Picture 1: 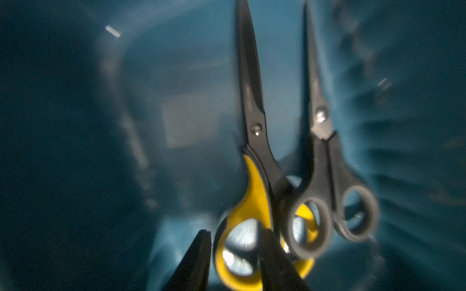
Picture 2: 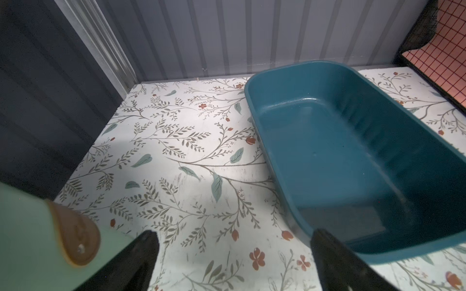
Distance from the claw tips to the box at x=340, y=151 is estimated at 20.9 cm.
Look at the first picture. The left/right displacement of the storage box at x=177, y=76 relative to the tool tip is 3.4 cm to the left.
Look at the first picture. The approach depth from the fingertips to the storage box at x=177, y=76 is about 4.4 cm.
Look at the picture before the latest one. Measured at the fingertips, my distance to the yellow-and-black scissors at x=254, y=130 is 6.0 cm.
